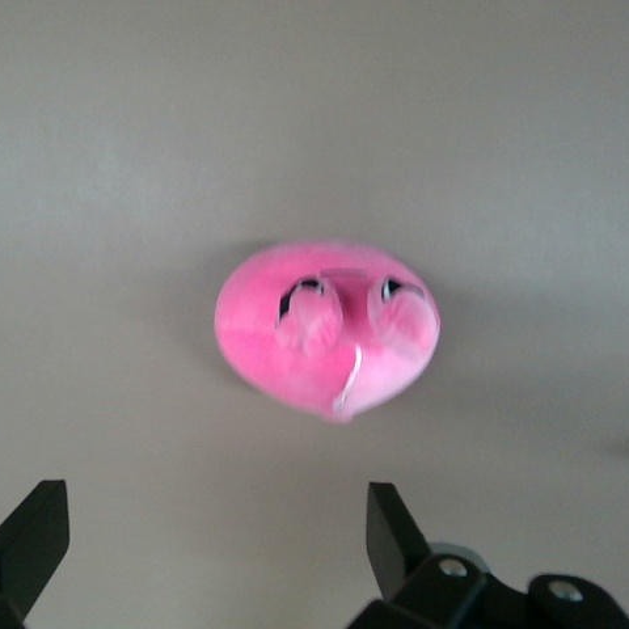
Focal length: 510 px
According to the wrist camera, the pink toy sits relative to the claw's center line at 0.05 meters up.
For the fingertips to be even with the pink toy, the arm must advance 0.16 meters.
